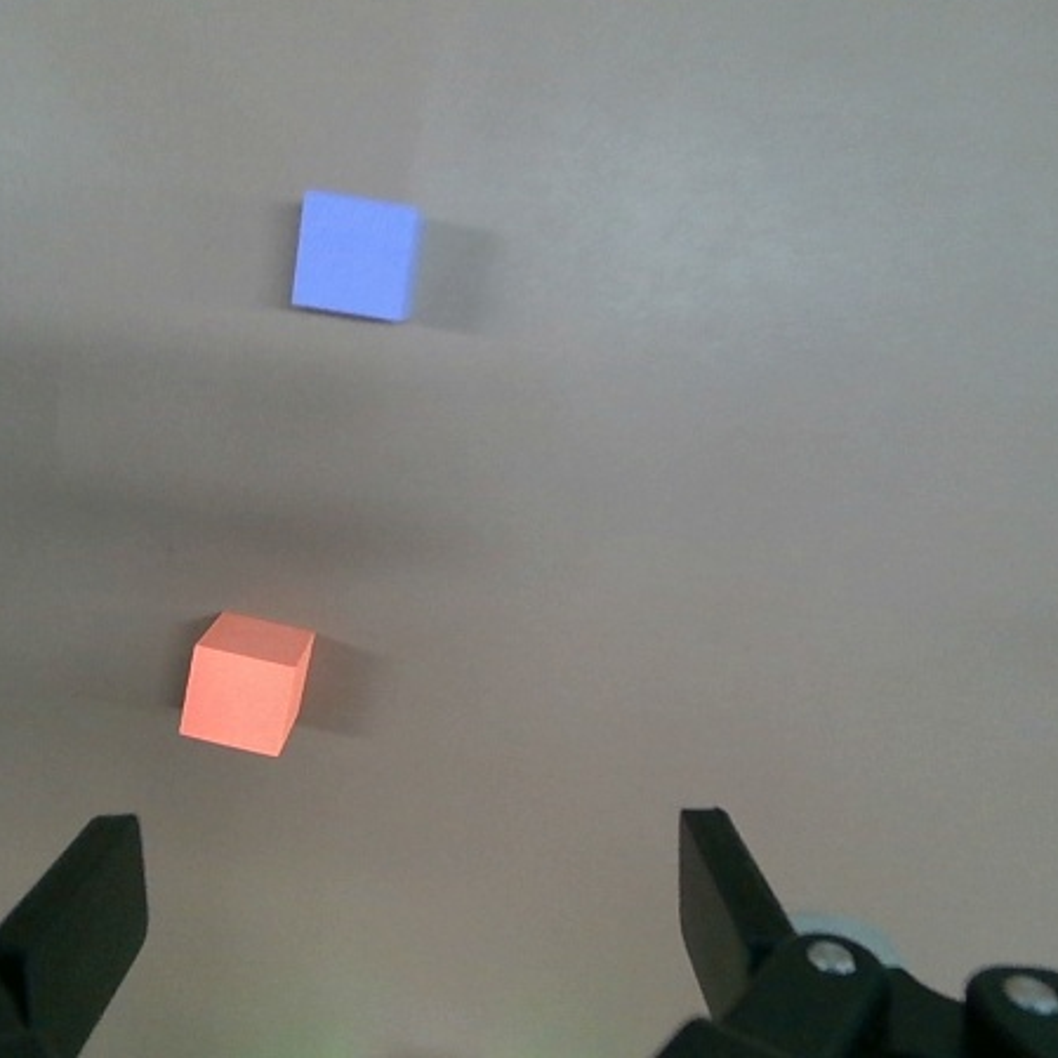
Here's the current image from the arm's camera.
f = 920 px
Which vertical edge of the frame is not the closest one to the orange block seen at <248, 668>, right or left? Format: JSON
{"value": "right"}
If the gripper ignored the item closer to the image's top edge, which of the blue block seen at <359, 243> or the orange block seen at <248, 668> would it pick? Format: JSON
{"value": "the orange block"}
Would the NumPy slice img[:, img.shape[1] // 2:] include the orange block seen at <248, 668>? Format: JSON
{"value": "no"}
